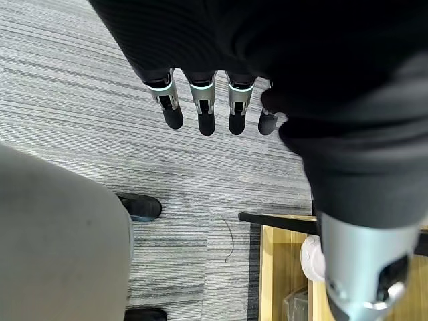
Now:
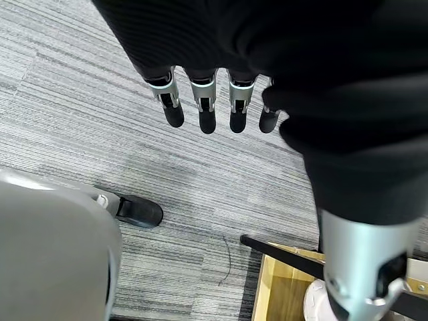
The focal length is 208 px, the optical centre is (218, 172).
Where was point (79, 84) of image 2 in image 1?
[53, 93]
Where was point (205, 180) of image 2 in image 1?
[196, 167]
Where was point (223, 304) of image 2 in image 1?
[232, 278]
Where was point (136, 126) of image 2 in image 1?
[118, 126]
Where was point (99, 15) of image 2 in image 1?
[59, 19]
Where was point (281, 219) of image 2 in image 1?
[274, 192]
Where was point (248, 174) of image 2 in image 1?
[236, 156]
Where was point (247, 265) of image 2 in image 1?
[248, 240]
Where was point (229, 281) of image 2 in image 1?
[234, 256]
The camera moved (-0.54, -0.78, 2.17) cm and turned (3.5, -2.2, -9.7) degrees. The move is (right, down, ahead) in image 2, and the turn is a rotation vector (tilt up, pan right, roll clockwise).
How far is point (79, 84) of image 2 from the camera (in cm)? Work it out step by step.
Same point in image 1: (53, 93)
Lens distortion: small
With the camera's turn undone = (53, 93) rotated by (-3.5, 2.2, 9.7) degrees = (83, 85)
Shift in x = 83 − 79 = 4 px, too small to triangulate
Depth by eye ≈ 52.2 cm
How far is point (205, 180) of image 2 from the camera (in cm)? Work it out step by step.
Same point in image 1: (196, 167)
Lens distortion: small
With the camera's turn undone = (196, 167) rotated by (-3.5, 2.2, 9.7) degrees = (204, 177)
Shift in y = 177 − 180 = -3 px, too small to triangulate
Depth by eye ≈ 60.2 cm
